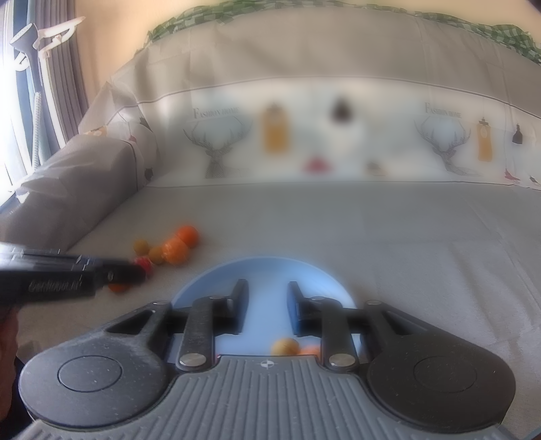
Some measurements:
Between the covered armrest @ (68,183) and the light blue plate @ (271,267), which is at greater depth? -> The covered armrest.
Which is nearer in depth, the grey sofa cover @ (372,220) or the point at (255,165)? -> The grey sofa cover @ (372,220).
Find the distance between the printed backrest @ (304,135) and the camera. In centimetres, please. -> Approximately 59 cm.
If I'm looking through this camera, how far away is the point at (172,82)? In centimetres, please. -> Approximately 57 cm.
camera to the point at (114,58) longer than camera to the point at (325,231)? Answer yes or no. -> Yes.
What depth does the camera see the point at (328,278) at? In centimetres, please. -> Approximately 27 cm.
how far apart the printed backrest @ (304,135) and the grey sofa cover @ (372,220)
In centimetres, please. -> Approximately 30 cm.
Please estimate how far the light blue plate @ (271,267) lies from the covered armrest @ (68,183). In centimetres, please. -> Approximately 40 cm.
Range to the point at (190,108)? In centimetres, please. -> Approximately 60 cm.
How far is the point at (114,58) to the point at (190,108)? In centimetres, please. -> Approximately 52 cm.
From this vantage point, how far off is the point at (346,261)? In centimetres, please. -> Approximately 33 cm.
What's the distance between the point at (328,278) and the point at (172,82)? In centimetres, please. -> Approximately 63 cm.
